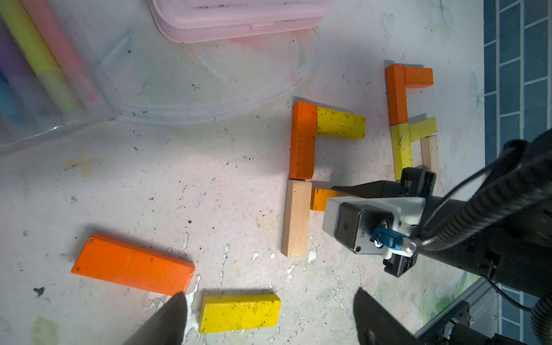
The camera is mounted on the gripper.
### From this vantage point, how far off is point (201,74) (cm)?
Approx. 19.6 cm.

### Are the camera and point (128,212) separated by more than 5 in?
Yes.

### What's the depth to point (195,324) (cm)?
Approx. 20.5 cm.

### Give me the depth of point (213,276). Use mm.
Approx. 211 mm.

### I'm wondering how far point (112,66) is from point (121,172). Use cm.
Approx. 8.4 cm.

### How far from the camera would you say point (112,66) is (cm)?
Approx. 16.5 cm.

